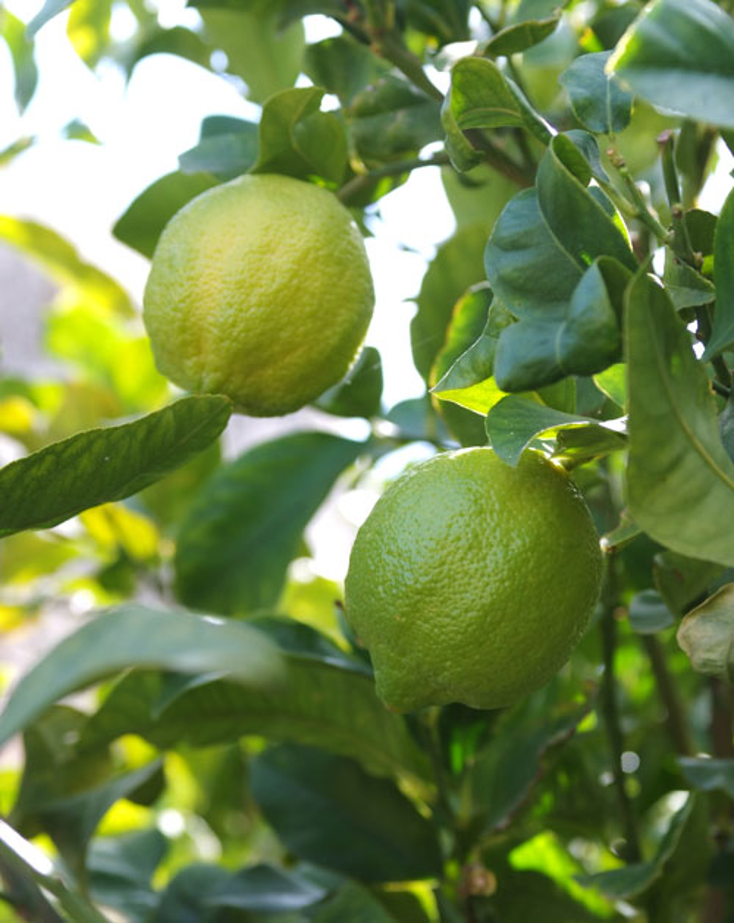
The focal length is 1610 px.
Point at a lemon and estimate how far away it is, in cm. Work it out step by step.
Position in the image: (471, 580)
Edges: (380, 697), (560, 468)
Span in pixels = √((560 - 380)² + (697 - 468)²) = 291 px
True span ≈ 7.4 cm
Depth = focal length × true span / span in pixels = 1610 × 7.4 / 291 = 40.9 cm
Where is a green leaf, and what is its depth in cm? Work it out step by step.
Position in the image: (264, 712)
Edges: (103, 706), (405, 724)
Span in pixels = √((405 - 103)² + (724 - 706)²) = 303 px
True span ≈ 10.0 cm
Depth = focal length × true span / span in pixels = 1610 × 10.0 / 303 = 53.1 cm
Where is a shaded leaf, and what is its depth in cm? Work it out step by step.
Position in the image: (342, 816)
Edges: (251, 765), (439, 869)
Span in pixels = √((439 - 251)² + (869 - 765)²) = 215 px
True span ≈ 7.5 cm
Depth = focal length × true span / span in pixels = 1610 × 7.5 / 215 = 56.2 cm
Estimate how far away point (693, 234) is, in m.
0.422
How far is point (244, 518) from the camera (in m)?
0.617
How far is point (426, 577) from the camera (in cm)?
40.9
